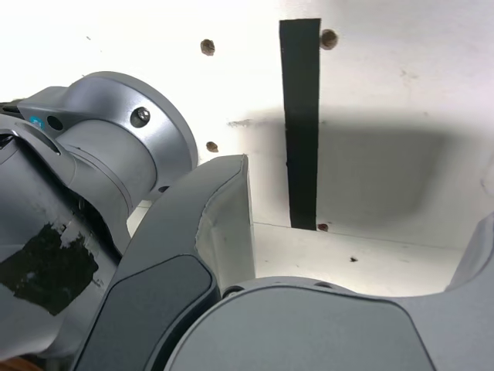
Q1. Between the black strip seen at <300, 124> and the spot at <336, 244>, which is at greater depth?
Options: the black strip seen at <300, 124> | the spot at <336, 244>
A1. the spot at <336, 244>

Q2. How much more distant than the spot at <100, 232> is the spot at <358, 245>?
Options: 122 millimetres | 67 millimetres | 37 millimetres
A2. 67 millimetres

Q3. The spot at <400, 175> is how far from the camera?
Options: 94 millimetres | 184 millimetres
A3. 184 millimetres

